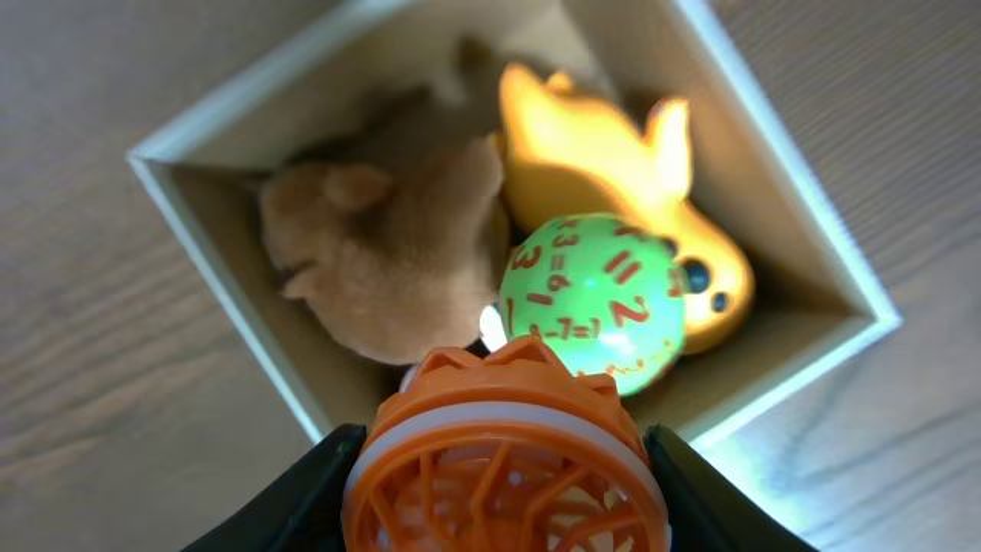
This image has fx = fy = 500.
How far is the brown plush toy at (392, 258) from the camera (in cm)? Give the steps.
Physical size ≈ 8.6 cm
Opposite edges: (295, 272), (507, 242)
Size in pixels = √((507 − 295)² + (272 − 242)²) = 214 px
Distance = focal length × physical size / size in pixels = 500 × 8.6 / 214 = 20.1 cm
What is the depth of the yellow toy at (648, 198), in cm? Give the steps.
Physical size ≈ 12.5 cm
Opposite edges: (500, 85), (753, 279)
Size in pixels = √((753 − 500)² + (279 − 85)²) = 319 px
Distance = focal length × physical size / size in pixels = 500 × 12.5 / 319 = 19.6 cm
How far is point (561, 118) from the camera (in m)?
0.197
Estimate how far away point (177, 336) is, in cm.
27.1
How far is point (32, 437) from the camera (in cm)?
27.6
